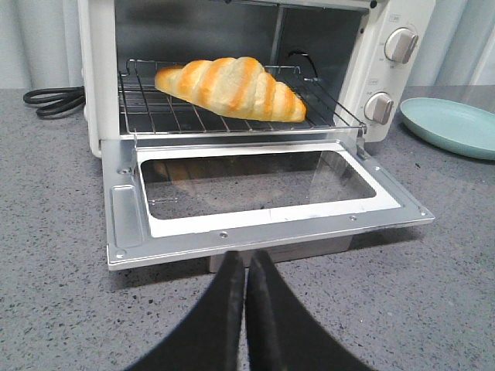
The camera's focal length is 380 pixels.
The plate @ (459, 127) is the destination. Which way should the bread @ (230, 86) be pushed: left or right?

right

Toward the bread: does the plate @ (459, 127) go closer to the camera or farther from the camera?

closer

